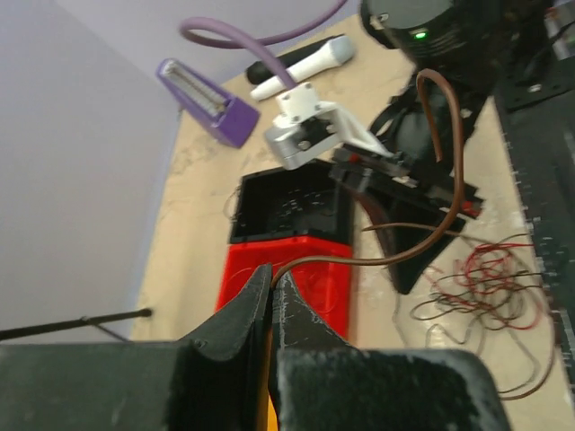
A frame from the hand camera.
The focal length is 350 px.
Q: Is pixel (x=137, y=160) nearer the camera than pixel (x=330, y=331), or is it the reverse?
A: pixel (x=330, y=331)
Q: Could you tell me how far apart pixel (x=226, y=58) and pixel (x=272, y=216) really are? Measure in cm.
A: 48.9
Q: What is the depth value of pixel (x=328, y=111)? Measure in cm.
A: 21.0
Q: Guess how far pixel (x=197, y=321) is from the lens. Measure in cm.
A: 61.4
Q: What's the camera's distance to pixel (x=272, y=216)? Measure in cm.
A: 60.0
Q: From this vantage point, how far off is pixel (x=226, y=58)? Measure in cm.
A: 86.2
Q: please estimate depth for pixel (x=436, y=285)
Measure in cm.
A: 41.9
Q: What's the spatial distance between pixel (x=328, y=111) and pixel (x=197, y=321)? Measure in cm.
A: 50.9
